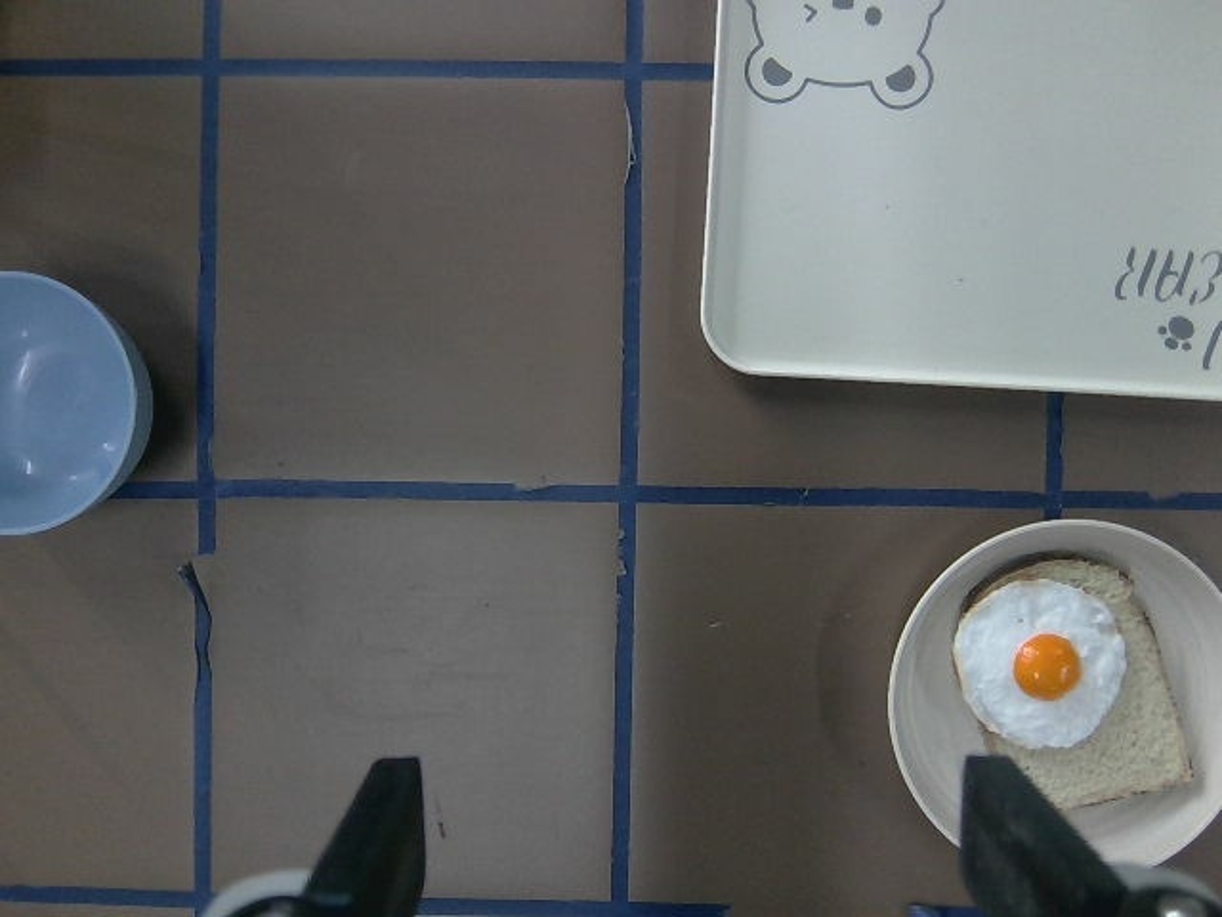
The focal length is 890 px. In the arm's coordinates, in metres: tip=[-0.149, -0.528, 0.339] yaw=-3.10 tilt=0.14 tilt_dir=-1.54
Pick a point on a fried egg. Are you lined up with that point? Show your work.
Fried egg: at (1037, 644)
Where the gripper would land: (643, 581)
Offset right in the image ~ 0.209 m
Offset up in the image ~ -0.035 m
Image right, in the arm's axes = (cos(yaw), sin(yaw)) = (cos(-3.10), sin(-3.10)) = (-0.999, -0.042)
Image up, in the arm's axes = (-sin(yaw), cos(yaw)) = (0.042, -0.999)
Move = offset right * image right + offset up * image up = 0.209 * (-0.999, -0.042) + (-0.035) * (0.042, -0.999) = (-0.210, 0.026) m
Target = tip + move = (-0.149, -0.528) + (-0.210, 0.026) = (-0.359, -0.502) m
Distance to move = sqrt((-0.210)**2 + 0.026**2) = 0.212 m
Lined up (within 0.02 m)? 0.212 >= 0.02, so no
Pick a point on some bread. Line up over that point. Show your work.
Bread: at (1135, 753)
Where the gripper would land: (643, 581)
Offset right in the image ~ 0.266 m
Offset up in the image ~ -0.097 m
Image right, in the arm's axes = (cos(yaw), sin(yaw)) = (cos(-3.10), sin(-3.10)) = (-0.999, -0.042)
Image up, in the arm's axes = (-sin(yaw), cos(yaw)) = (0.042, -0.999)
Move = offset right * image right + offset up * image up = 0.266 * (-0.999, -0.042) + (-0.097) * (0.042, -0.999) = (-0.270, 0.086) m
Target = tip + move = (-0.149, -0.528) + (-0.270, 0.086) = (-0.419, -0.442) m
Distance to move = sqrt((-0.270)**2 + 0.086**2) = 0.283 m
Lined up before the move (within 0.02 m)? 0.283 >= 0.02, so no
